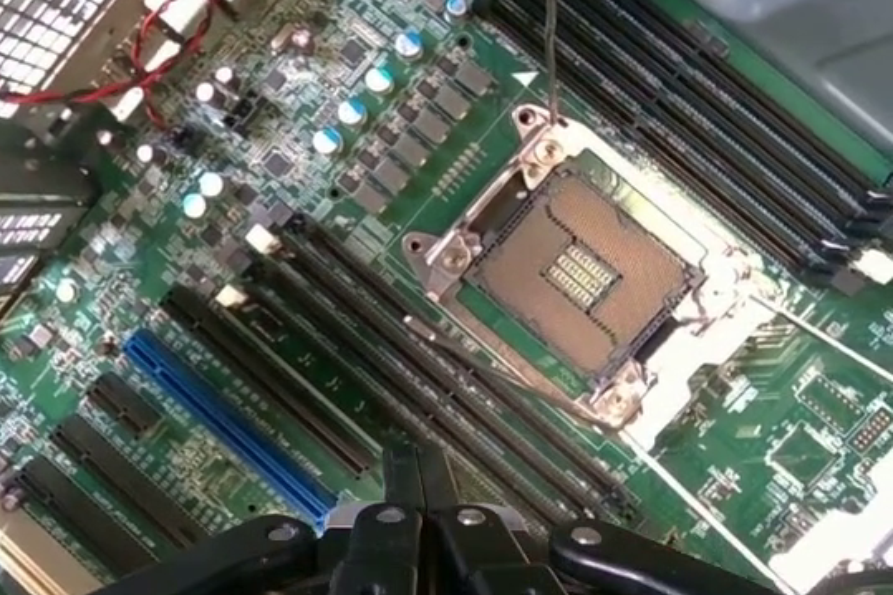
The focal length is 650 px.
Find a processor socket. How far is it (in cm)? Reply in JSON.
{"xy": [587, 277], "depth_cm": 21.6}
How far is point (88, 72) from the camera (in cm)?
20.8
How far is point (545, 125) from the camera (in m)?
0.211
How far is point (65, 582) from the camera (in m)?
0.221
